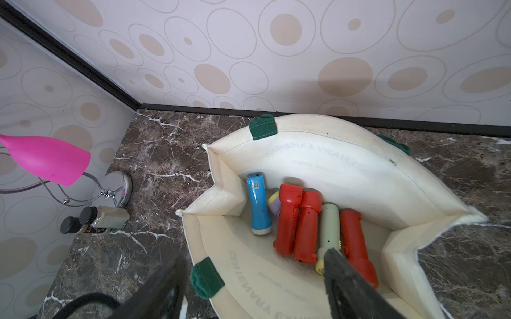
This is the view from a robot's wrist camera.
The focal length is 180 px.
the tote bag at (331, 165) lateral offset from the fingertips: Right 12.1 cm
approach-axis distance from the jaw tips to the tote bag at (331, 165): 18.8 cm
